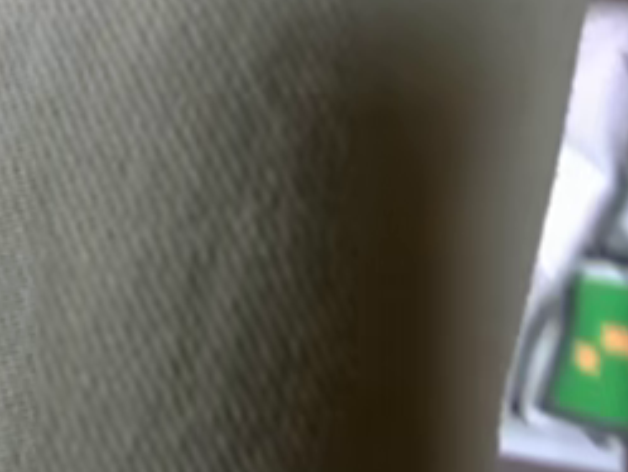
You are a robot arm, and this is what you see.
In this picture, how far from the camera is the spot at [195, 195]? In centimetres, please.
It's about 5.6 centimetres away.

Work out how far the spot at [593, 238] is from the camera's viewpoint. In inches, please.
About 13.6 inches from the camera.

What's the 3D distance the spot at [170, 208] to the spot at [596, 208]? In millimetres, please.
About 314 millimetres apart.

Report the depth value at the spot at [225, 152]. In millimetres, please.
Estimated at 56 millimetres.

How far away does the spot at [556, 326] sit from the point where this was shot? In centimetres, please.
Close to 35.2 centimetres.

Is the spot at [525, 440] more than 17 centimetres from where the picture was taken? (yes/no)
Yes.

